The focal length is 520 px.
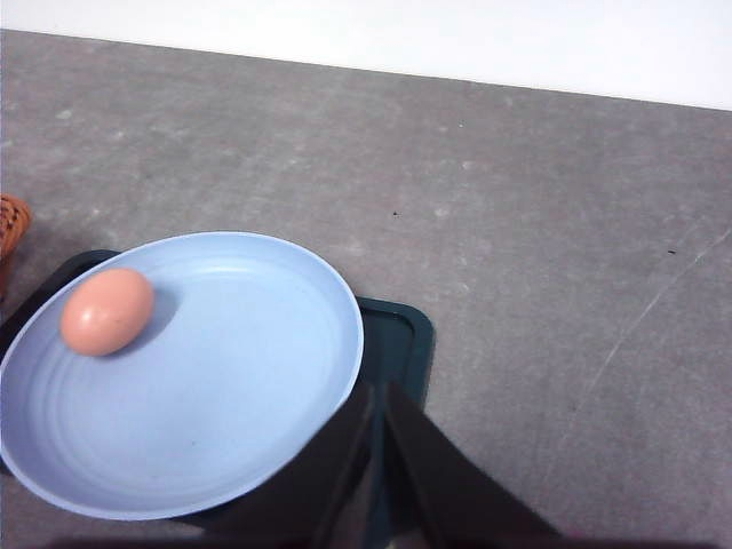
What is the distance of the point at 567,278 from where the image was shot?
39.5cm

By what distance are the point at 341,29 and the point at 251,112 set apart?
17.1 cm

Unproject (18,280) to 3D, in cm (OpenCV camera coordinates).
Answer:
(-25.8, 0.5, 37.5)

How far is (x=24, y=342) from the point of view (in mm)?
298

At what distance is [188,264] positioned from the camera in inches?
14.37

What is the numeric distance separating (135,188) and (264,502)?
45.0cm

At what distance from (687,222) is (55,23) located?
812 mm

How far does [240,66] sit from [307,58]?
0.085m

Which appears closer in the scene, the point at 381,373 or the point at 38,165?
the point at 381,373

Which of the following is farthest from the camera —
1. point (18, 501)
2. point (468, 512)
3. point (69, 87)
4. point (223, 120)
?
point (69, 87)

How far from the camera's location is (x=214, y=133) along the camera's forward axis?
0.536 meters

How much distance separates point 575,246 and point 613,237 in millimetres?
37

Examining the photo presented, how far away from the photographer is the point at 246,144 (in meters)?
0.523

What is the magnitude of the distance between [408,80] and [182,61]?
290 millimetres

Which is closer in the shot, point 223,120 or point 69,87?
point 223,120

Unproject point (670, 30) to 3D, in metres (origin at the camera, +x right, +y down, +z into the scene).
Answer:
(0.323, -0.267, 0.569)

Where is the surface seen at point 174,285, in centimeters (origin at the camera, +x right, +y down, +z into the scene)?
(-14.0, 0.8, 36.0)

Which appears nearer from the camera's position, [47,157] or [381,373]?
[381,373]

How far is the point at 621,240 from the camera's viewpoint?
42.9 cm

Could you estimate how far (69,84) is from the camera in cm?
60.8

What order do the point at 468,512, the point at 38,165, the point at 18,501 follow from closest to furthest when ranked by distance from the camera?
1. the point at 468,512
2. the point at 18,501
3. the point at 38,165

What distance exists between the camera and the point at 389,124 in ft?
1.846

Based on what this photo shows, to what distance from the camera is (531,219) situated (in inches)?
17.60
